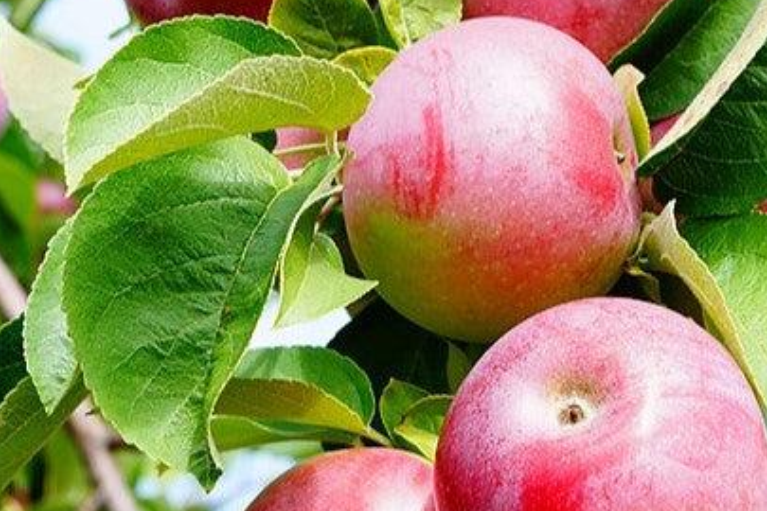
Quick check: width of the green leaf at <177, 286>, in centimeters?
4.6cm.
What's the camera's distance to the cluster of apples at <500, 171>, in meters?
0.585m.
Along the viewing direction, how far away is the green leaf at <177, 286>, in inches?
23.6in.
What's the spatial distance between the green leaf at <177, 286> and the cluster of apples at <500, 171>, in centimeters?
7.9cm.
